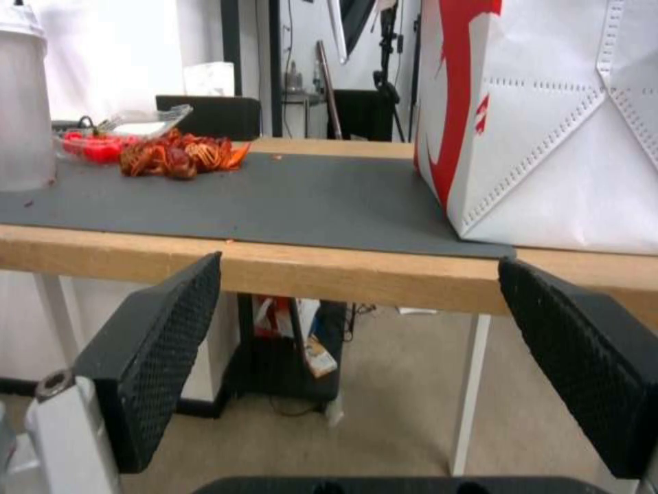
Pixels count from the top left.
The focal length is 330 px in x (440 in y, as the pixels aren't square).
Figure out the depth difference between point column 350, row 444 and the closer point column 606, row 37
Use millimetres. Format: JSON

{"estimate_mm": 912}

Identify whichever of point column 472, row 99 and point column 221, row 159 lies farther from the camera. Format: JSON

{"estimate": "point column 221, row 159"}

Can you tell how far point column 338, row 233 is from the camera? Use millimetres. Format: JSON

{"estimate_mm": 287}

which one is more distant point column 373, row 40 or point column 279, row 315
Format: JSON

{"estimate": "point column 373, row 40"}

